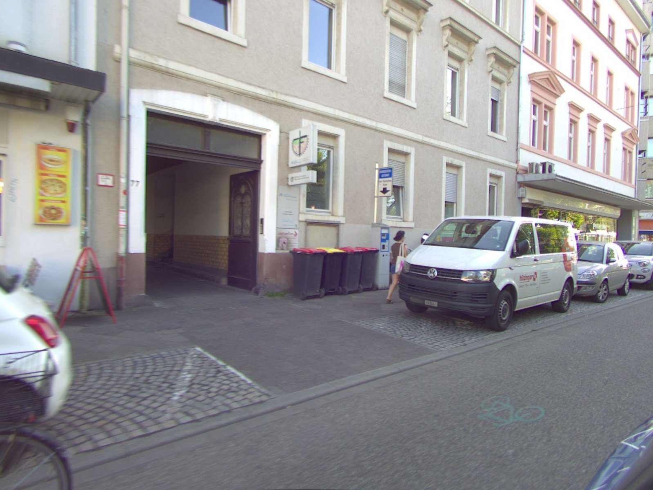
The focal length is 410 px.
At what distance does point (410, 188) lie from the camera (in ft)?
40.2

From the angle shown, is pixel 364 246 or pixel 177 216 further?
pixel 177 216

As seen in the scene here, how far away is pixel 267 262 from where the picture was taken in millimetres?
8886

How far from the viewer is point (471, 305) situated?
21.8ft

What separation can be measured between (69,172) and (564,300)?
9756mm

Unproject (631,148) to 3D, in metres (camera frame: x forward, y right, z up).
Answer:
(27.07, 19.73, 6.04)

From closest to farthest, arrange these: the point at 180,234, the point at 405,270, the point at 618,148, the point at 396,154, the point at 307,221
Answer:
the point at 405,270, the point at 307,221, the point at 396,154, the point at 180,234, the point at 618,148

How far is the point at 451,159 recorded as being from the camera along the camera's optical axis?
1362cm

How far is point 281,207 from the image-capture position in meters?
9.11

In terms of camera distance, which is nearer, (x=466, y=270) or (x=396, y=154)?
(x=466, y=270)

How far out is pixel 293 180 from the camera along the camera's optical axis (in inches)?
356

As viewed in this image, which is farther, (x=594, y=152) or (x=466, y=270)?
(x=594, y=152)

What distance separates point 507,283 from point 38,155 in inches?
313

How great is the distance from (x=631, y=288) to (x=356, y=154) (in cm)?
943

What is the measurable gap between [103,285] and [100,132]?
8.27 ft

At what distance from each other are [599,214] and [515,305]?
24.3m

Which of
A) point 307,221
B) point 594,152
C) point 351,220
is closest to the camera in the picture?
point 307,221

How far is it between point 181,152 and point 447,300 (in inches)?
220

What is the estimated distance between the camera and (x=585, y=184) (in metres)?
18.0

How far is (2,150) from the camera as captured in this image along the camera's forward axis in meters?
5.86

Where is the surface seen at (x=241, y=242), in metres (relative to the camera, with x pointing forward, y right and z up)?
(9.67, -2.05, 0.05)

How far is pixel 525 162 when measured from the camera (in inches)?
675

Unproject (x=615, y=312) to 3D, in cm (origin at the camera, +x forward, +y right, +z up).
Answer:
(899, 619, -138)
